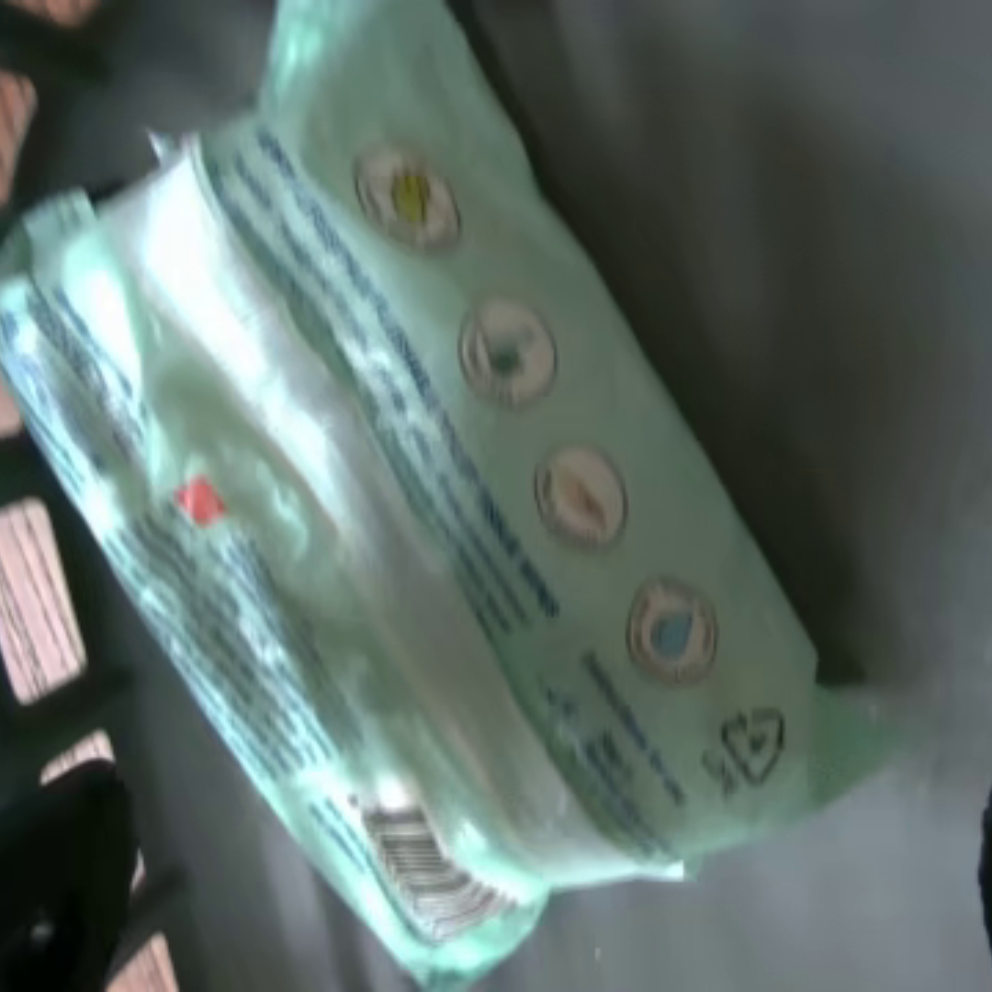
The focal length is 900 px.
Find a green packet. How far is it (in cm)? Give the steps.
Position in the image: (362, 436)
Edges: (191, 142), (631, 877)
Apparent size = sqrt((631 - 191)^2 + (877 - 142)^2) = 857 px
Physical size: about 10.0 cm
Depth = focal length * physical size / apparent size = 900 * 10.0 / 857 = 10.5 cm
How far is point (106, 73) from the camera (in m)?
0.118
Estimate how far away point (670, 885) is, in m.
0.144
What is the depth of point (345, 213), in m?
0.100
